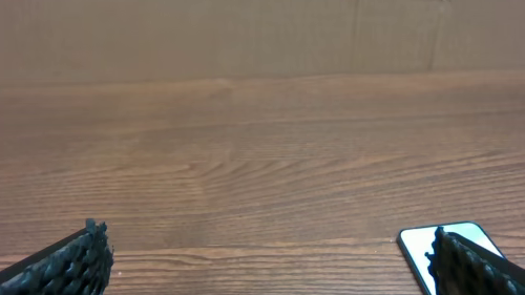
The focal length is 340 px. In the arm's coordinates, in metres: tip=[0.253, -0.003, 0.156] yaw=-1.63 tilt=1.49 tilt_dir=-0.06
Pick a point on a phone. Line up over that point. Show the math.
Phone: at (416, 237)
Going straight down, the gripper lands: below the image
Error right in the image ≈ 0.122 m
Error up in the image ≈ 0.138 m
Image right, in the arm's axes = (cos(yaw), sin(yaw)) = (cos(-1.63), sin(-1.63)) = (-0.059, -0.998)
Image up, in the arm's axes = (-sin(yaw), cos(yaw)) = (0.998, -0.059)
Move = error right × image right + error up × image up = 0.122 × (-0.059, -0.998) + 0.138 × (0.998, -0.059) = (0.131, -0.130) m
Goal = tip + move = (0.253, -0.003) + (0.131, -0.130) = (0.384, -0.133) m
Length of the move = √(0.131² + (-0.130)²) = 0.185 m
Lined up before the move (within 0.02 m)? 0.185 ≥ 0.02, so no
